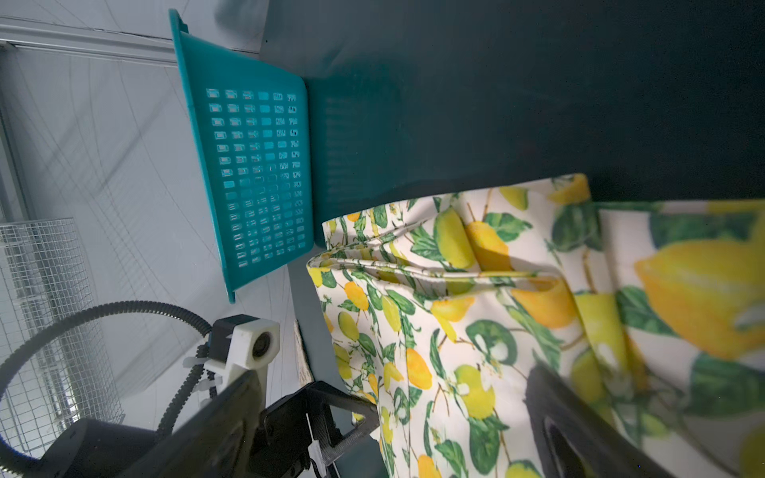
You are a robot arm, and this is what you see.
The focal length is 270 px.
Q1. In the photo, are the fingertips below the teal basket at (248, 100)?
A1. Yes.

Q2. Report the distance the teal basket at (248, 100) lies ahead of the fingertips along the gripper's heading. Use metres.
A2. Approx. 0.211 meters.

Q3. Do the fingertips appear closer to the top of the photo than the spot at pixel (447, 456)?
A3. Yes.

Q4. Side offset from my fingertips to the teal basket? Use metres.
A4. Just about 0.128 meters left.

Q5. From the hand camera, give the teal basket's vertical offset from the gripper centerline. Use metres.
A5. Go 0.078 meters up.

